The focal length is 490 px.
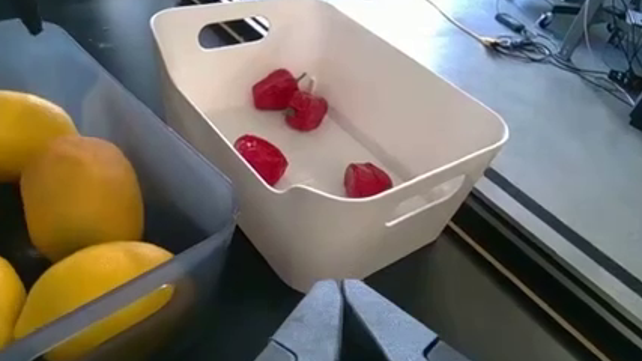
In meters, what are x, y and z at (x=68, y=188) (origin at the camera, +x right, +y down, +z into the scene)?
(-0.116, 0.004, 0.218)

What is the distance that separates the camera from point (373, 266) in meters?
0.277

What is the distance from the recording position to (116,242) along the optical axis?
0.207 metres

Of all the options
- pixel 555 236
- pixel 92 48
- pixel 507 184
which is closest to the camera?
pixel 92 48

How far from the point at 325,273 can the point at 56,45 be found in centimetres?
19.2

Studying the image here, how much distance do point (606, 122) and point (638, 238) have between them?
2.654ft

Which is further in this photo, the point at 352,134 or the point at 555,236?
the point at 555,236

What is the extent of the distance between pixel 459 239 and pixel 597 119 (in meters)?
2.355

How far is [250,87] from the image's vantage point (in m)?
0.381

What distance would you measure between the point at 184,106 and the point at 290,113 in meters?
0.099

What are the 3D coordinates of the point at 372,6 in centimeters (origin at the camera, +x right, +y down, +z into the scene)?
(29.4, -100.5, 293.6)

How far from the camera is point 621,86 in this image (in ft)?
8.571

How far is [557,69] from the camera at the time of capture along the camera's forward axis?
268.9cm

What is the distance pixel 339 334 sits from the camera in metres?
0.076

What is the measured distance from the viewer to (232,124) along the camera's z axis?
0.365 metres

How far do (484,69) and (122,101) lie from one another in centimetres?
253.8

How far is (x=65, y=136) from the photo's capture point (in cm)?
24.3

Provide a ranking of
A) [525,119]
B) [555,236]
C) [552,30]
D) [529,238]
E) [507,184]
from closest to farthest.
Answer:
[529,238]
[555,236]
[507,184]
[525,119]
[552,30]

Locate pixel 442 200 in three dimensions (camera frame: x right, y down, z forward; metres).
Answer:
(0.066, 0.011, 0.267)

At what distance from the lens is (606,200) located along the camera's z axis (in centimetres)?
184.6

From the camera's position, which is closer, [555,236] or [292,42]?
[292,42]

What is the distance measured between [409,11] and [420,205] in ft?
9.584
